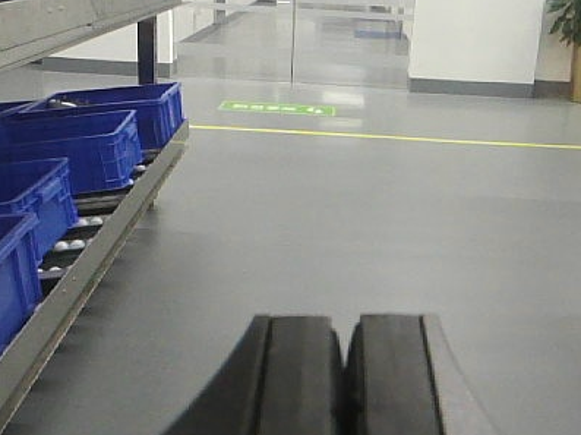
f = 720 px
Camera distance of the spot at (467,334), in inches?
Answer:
About 79.2in.
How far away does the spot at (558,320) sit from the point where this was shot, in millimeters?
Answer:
The spot at (558,320) sits about 2108mm away.
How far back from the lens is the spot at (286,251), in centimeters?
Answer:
The spot at (286,251) sits about 251.1cm away.
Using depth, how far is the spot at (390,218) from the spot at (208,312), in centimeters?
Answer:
About 101.5cm, straight-line.
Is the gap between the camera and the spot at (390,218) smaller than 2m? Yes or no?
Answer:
no
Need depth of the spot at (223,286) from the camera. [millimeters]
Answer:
I'd say 2244mm.
